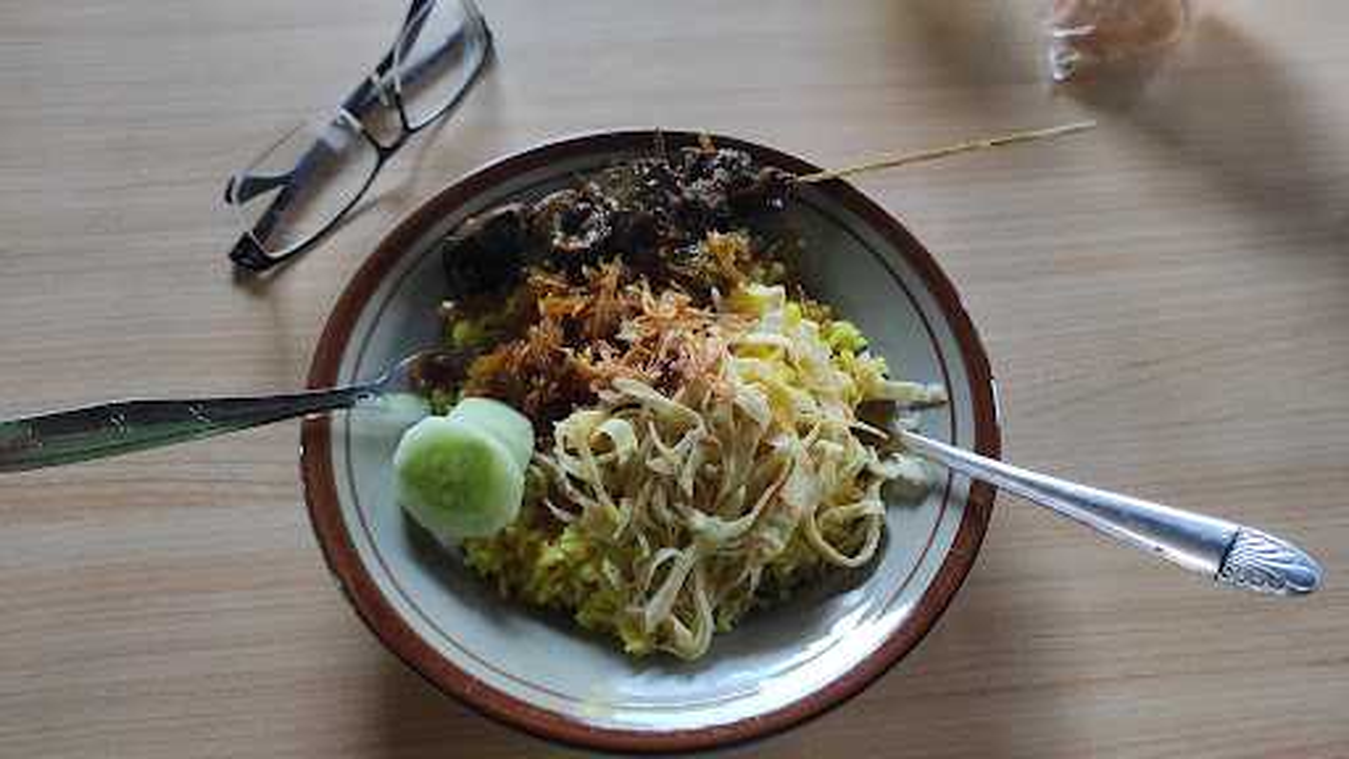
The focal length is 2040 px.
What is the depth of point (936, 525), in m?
0.655
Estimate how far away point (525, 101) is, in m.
0.813
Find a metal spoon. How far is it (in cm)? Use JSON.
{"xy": [1147, 523], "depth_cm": 63.8}
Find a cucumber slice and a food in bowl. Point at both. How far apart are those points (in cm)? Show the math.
Cucumber slice: pixel (457, 478), depth ≈ 63.7 cm
Food in bowl: pixel (654, 404), depth ≈ 66.8 cm
Gap across the image ≈ 6.5 cm
Depth gap = 66.8 - 63.7 = 3.1 cm
Total distance = √(gap across the image² + depth gap²) = √(6.5² + 3.1²) = 7.2 cm
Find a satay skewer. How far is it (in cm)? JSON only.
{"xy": [947, 151], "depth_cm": 73.7}
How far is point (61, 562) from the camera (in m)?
0.688
